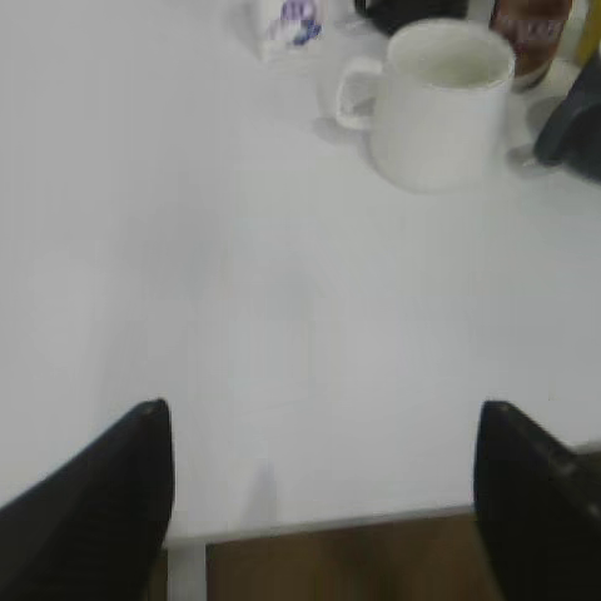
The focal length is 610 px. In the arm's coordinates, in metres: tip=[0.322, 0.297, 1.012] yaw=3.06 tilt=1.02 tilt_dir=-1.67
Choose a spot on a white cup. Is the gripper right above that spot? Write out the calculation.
White cup: pixel (440, 103)
Going straight down, the gripper lands: below the image
Error right in the image ≈ 0.079 m
Error up in the image ≈ 0.271 m
Image right, in the arm's axes = (cos(yaw), sin(yaw)) = (cos(3.06), sin(3.06)) = (-0.997, 0.082)
Image up, in the arm's axes = (-sin(yaw), cos(yaw)) = (-0.082, -0.997)
Move = error right · image right + error up · image up = 0.079 · (-0.997, 0.082) + 0.271 · (-0.082, -0.997) = (-0.101, -0.264) m
Goal = tip + move = (0.322, 0.297) + (-0.101, -0.264) = (0.221, 0.033) m
Distance to move = √((-0.101)² + (-0.264)²) = 0.283 m
Lined up (within 0.02 m)? 0.283 ≥ 0.02, so no
